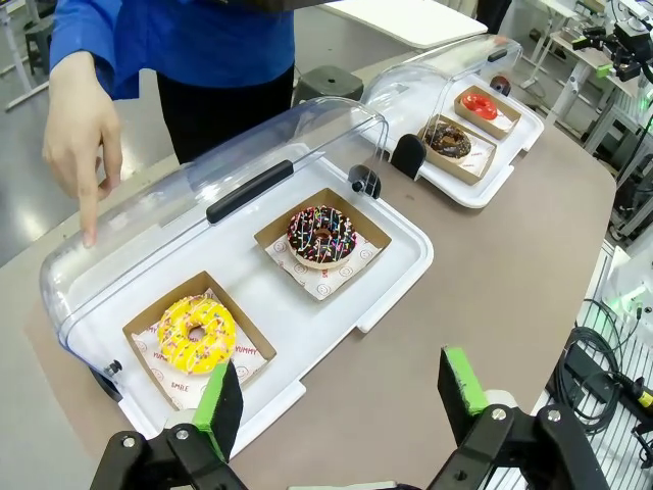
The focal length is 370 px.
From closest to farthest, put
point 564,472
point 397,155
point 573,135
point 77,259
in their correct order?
point 564,472 < point 77,259 < point 397,155 < point 573,135

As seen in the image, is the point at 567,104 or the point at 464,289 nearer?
the point at 464,289

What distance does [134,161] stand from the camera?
1751 mm

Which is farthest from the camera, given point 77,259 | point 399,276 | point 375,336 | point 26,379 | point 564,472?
point 26,379

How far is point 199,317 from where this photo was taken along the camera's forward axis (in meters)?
0.409

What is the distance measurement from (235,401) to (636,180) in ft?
8.940

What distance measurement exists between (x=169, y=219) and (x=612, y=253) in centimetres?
107.2

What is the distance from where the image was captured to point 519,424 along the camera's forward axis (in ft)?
0.292

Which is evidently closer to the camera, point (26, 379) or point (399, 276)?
point (399, 276)

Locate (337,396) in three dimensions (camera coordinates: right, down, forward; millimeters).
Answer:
(13, 174, 416)

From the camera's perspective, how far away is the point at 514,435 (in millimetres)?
86

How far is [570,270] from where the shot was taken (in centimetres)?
56.9

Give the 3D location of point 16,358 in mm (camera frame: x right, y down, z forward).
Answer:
(-1318, 463, 1124)

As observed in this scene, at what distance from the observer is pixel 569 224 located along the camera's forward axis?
631mm

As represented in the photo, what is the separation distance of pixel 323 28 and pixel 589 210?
8.974 ft

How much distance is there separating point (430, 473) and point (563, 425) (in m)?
0.371

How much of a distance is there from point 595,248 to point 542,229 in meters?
0.145

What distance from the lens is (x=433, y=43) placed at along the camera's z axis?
1.010 metres

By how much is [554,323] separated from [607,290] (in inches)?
15.95

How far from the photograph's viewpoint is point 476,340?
476 millimetres

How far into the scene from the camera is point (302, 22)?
2.695m

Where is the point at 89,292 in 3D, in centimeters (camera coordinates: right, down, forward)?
(-19.5, 3.5, 26.0)

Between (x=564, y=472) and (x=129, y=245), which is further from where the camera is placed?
(x=129, y=245)
